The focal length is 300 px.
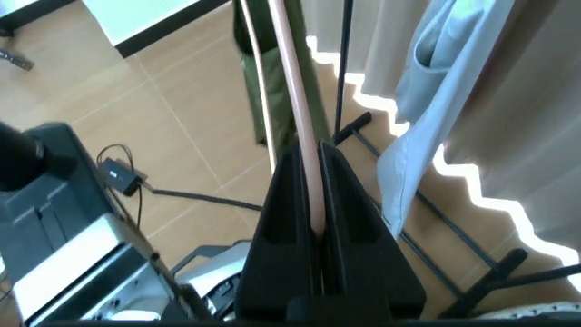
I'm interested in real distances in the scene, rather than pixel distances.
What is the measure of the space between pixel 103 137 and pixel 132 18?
749mm

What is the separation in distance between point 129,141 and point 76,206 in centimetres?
118.7

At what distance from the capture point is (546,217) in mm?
962

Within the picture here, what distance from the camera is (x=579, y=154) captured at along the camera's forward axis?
725mm

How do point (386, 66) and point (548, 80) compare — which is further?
point (386, 66)

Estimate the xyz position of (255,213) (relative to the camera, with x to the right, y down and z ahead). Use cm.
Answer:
(-13.1, 19.5, 119.6)

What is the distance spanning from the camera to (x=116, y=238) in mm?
353

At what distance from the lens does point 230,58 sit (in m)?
1.518

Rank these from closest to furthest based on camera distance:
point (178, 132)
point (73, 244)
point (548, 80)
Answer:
point (73, 244) → point (548, 80) → point (178, 132)

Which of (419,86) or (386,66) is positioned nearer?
(419,86)

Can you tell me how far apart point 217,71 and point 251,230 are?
2.762ft

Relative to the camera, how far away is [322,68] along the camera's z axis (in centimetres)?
131.5

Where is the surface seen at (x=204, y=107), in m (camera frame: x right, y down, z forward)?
(-0.408, -0.281, 1.447)

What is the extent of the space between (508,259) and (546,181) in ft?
0.939

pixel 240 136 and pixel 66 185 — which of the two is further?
pixel 240 136

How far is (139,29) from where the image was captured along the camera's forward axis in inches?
68.34

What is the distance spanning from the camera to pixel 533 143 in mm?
807

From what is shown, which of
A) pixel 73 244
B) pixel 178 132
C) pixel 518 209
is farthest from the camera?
pixel 178 132

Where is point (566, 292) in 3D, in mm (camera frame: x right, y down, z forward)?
(869, 397, 909)

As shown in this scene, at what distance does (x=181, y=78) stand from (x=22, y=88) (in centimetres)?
101.3

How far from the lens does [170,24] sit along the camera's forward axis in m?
1.695

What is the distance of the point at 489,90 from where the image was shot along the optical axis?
79.6 centimetres

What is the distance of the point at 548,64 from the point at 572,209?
494mm
